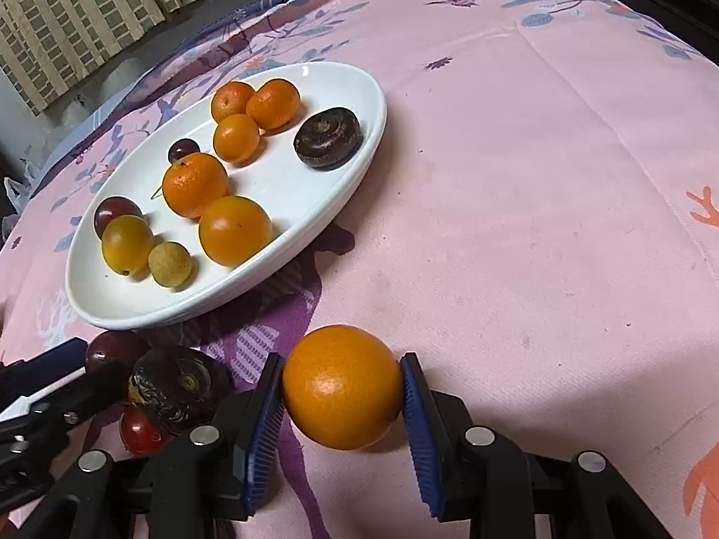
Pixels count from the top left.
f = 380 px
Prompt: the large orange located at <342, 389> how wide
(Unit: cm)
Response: 3.6

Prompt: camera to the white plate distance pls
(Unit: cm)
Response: 22.0

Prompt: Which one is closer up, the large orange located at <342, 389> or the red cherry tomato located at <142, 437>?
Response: large orange

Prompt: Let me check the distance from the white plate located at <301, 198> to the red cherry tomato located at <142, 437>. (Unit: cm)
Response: 15.4

